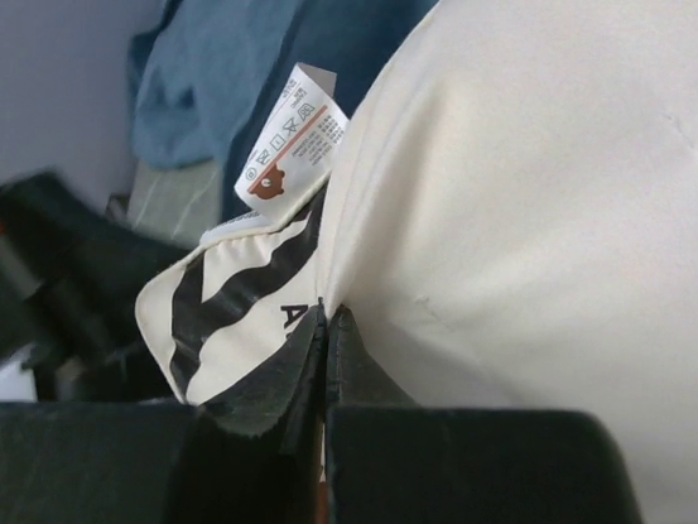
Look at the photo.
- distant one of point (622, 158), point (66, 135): point (66, 135)
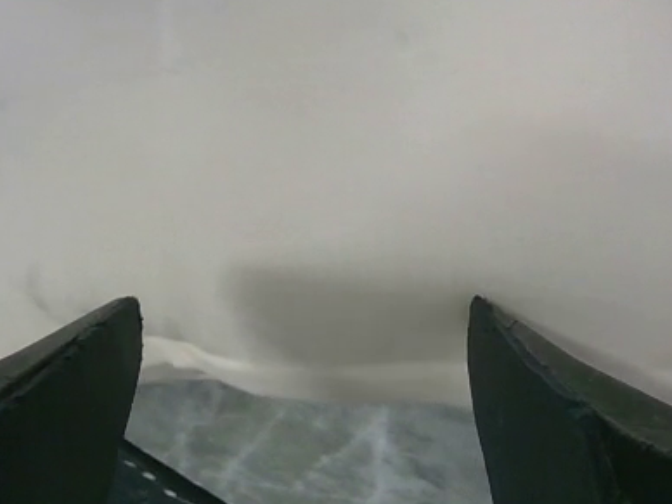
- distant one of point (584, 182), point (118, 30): point (118, 30)
